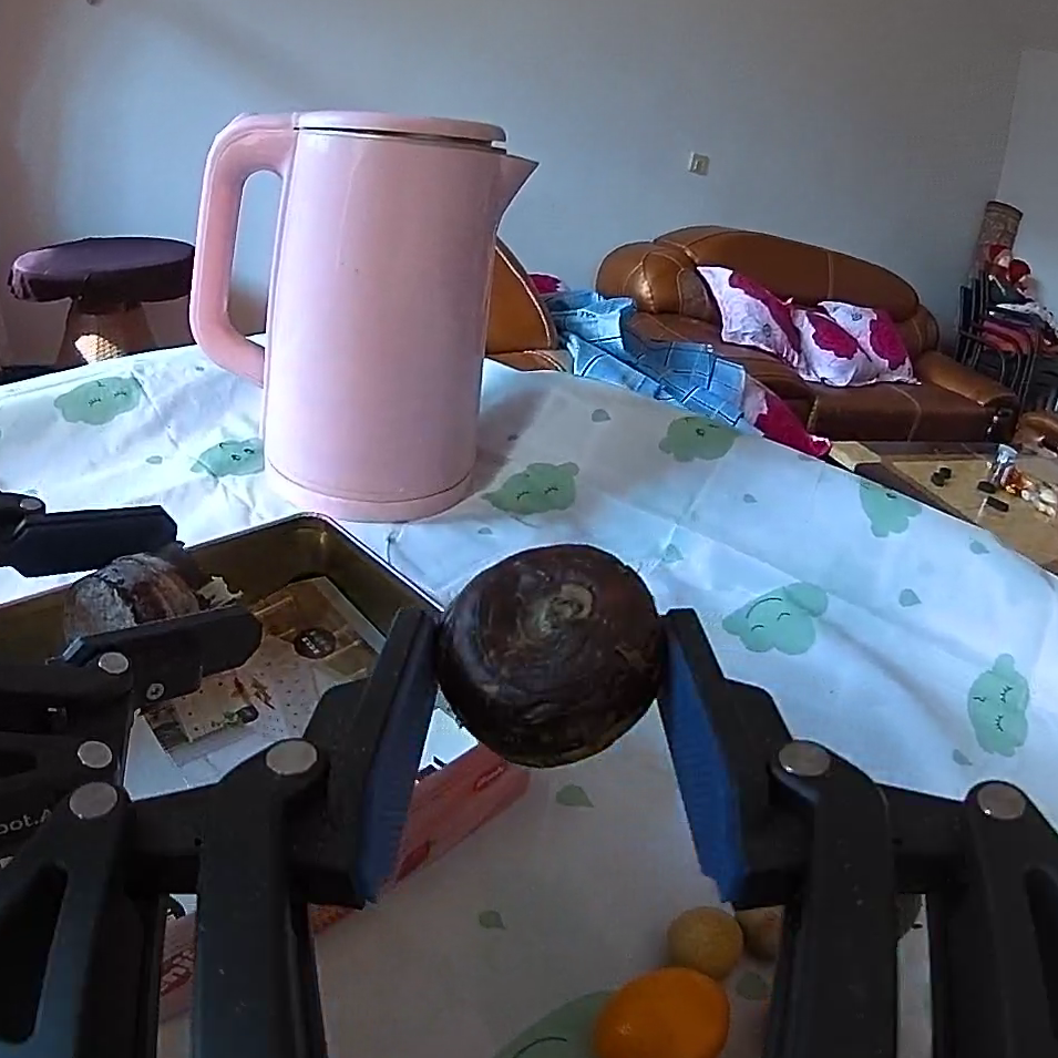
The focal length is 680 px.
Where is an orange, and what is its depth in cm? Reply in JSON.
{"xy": [665, 1026], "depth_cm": 12.8}
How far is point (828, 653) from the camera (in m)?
0.328
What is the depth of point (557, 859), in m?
0.204
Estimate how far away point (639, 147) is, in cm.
259.3
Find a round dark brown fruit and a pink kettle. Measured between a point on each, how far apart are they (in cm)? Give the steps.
Round dark brown fruit: at (547, 656), depth ≈ 10.3 cm
Pink kettle: at (369, 371), depth ≈ 35.6 cm
Offset across the image ≈ 12.0 cm
Depth offset = 35.6 - 10.3 = 25.3 cm
Total distance = √(offset across the image² + depth offset²) = √(12.0² + 25.3²) = 28.0 cm
